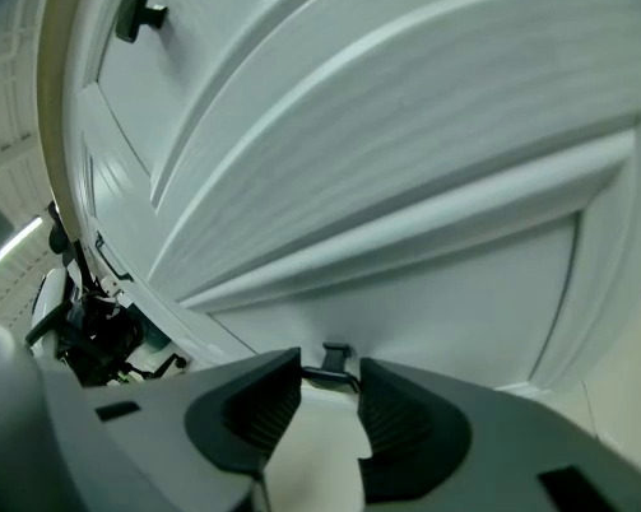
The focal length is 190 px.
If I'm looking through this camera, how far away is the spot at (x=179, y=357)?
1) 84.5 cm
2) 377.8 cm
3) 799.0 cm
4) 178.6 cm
1) 84.5 cm
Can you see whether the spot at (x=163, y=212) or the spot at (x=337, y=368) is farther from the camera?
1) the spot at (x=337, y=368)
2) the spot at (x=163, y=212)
2) the spot at (x=163, y=212)
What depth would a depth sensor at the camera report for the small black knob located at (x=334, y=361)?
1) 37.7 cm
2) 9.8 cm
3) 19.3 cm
2) 9.8 cm
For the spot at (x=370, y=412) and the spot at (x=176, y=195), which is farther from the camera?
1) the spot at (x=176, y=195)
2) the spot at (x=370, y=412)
1) the spot at (x=176, y=195)
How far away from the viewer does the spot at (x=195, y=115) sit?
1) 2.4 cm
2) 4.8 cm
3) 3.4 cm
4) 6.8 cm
4) 6.8 cm
